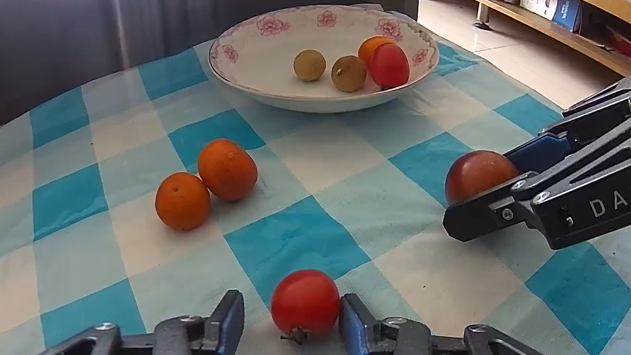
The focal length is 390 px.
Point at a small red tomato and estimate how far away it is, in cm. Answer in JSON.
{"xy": [306, 303], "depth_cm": 13.9}
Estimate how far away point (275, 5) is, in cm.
35.7
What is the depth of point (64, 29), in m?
0.27
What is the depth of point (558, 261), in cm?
16.8
